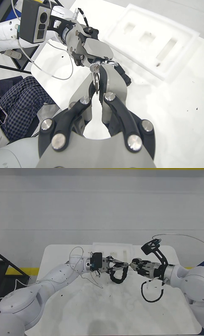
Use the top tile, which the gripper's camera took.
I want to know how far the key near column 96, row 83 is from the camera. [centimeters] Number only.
10.9
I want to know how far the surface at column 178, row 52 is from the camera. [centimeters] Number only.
34.1
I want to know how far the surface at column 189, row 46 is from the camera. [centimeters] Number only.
32.8
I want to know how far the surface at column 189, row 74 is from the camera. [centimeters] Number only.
35.4
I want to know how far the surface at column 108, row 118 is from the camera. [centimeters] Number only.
9.7
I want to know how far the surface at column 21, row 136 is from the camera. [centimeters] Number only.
72.3
